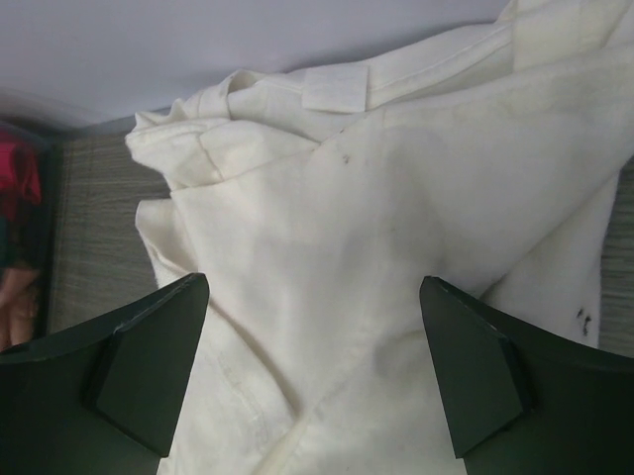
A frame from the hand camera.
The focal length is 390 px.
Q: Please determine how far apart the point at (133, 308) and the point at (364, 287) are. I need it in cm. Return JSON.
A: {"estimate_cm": 8.9}
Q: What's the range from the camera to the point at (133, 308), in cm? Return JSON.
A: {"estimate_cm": 10.4}
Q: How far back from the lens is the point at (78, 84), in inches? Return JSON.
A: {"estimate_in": 10.6}
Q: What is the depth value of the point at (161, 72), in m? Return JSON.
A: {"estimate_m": 0.236}
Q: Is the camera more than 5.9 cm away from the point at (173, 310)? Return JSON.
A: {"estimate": true}
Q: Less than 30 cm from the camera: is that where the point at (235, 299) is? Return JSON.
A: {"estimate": true}
